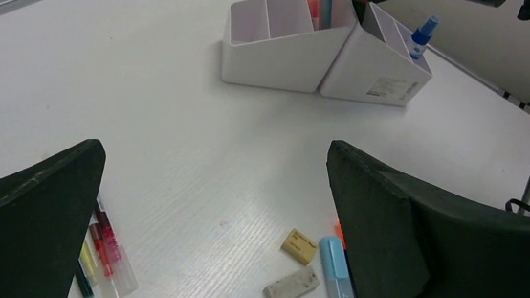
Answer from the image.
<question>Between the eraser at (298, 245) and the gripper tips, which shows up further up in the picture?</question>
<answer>the gripper tips</answer>
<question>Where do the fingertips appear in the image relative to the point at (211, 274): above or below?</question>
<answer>above</answer>
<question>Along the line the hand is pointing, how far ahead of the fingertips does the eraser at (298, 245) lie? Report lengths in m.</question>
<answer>0.052 metres</answer>
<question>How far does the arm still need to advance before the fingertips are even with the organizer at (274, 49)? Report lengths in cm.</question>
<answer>27.6 centimetres</answer>
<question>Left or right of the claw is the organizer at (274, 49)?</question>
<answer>right</answer>
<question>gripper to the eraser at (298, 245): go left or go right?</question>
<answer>right</answer>
